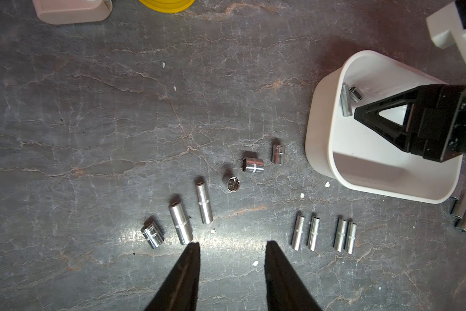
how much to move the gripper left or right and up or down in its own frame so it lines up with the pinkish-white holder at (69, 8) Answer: It's 0.161 m left and 0.121 m up in the gripper's frame.
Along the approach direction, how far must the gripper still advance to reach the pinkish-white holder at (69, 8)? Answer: 0.157 m more.
